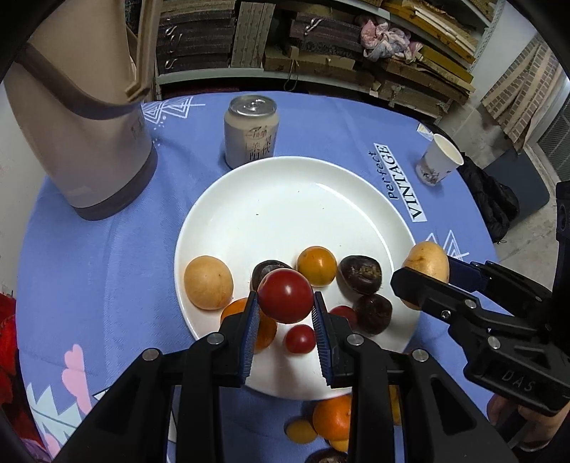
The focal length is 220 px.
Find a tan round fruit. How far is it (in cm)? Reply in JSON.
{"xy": [208, 281], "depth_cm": 16.6}
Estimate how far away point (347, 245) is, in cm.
24.9
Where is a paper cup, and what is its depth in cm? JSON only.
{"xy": [440, 160], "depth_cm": 29.0}
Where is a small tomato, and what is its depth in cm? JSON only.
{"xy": [300, 338], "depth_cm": 17.1}
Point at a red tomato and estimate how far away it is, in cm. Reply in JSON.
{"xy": [285, 296], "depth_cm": 10.5}
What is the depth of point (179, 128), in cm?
29.1
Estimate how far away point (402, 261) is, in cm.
23.6
